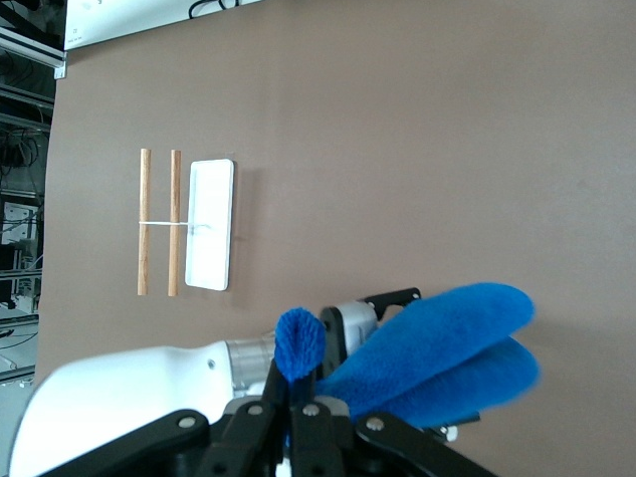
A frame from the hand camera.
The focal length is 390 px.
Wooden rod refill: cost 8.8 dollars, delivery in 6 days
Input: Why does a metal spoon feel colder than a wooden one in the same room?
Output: Metal conducts heat away from your hand faster than wood does.
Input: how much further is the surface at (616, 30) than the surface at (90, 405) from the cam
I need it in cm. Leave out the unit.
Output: 12.2
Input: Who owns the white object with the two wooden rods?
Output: I can't tell from the photo who owns it.
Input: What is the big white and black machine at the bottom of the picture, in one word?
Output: Robot
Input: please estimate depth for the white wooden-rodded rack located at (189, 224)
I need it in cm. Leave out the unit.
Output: 75.2
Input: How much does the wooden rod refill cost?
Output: 8.8 dollars
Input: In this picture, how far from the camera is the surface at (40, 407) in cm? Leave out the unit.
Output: 29.3
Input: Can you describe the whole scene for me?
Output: A white object with two wooden rods sits on a plain brown surface. Below it is a white and black robotic device with fuzzy blue coverings on its end. Metal framing and cables can be seen along the left edge.
